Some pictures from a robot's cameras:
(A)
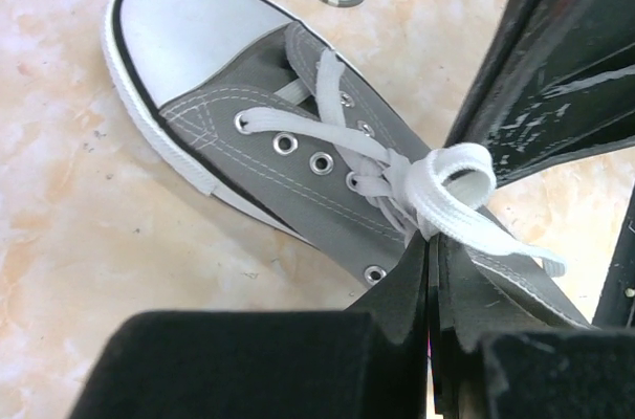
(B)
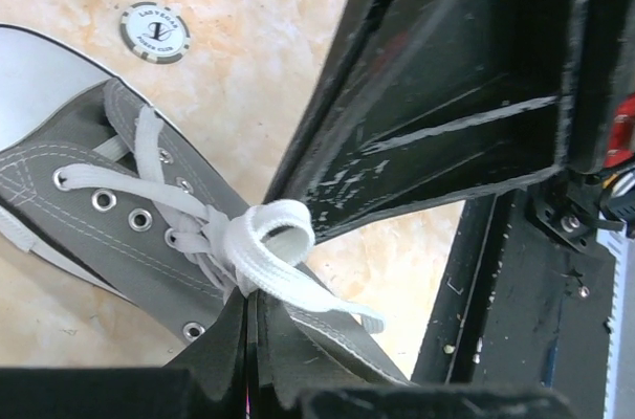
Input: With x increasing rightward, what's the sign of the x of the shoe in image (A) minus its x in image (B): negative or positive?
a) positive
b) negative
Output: a
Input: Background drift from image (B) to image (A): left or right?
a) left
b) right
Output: b
